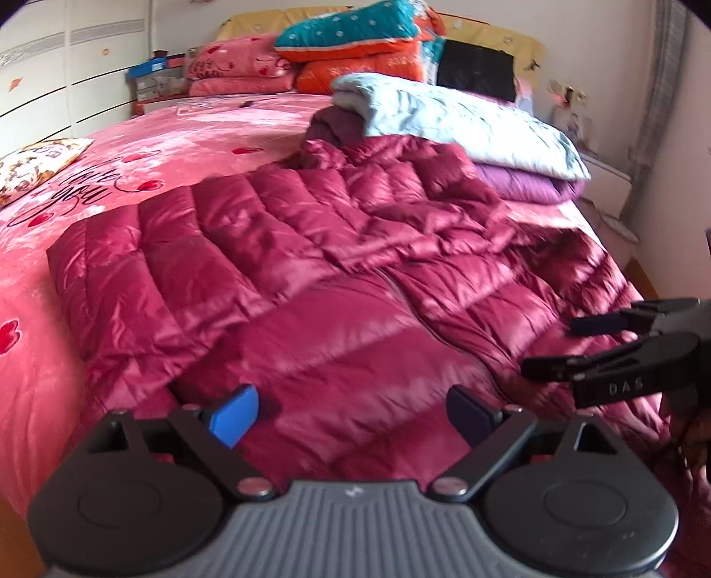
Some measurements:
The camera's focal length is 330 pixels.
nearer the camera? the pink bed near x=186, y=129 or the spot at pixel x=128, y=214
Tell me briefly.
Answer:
That would be the spot at pixel x=128, y=214.
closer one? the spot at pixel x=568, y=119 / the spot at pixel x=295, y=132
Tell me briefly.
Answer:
The spot at pixel x=295, y=132 is nearer.
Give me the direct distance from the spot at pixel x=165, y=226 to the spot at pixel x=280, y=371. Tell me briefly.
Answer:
Straight line: 14.4 centimetres.
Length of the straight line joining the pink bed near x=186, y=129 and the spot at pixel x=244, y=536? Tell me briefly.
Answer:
roughly 88.5 centimetres
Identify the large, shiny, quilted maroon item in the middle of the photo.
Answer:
A puffer jacket
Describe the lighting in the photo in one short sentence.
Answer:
The scene is brightly and fairly evenly lit.
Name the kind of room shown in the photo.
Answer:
A bedroom
